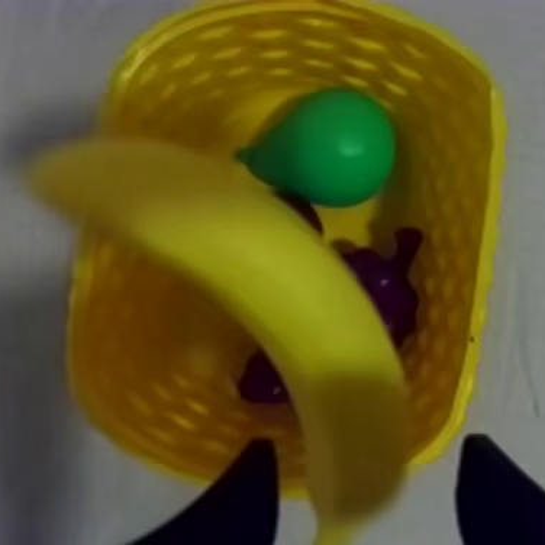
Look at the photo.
1. the glossy green pear near (321, 158) broader than 20 centimetres
Write 1 for yes and 0 for no.
0
